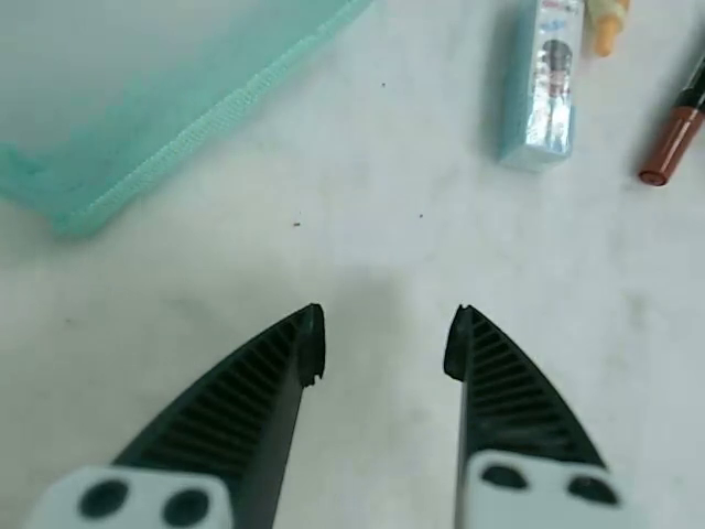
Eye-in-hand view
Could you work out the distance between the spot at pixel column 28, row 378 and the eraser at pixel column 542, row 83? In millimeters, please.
~204 mm.
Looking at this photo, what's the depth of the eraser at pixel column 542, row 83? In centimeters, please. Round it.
~18 cm.
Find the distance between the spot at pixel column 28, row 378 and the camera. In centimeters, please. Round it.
~16 cm.
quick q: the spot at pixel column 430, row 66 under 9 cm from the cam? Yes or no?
No.
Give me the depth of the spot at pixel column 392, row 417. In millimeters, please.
~172 mm.
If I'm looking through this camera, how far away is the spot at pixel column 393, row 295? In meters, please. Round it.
~0.18 m.
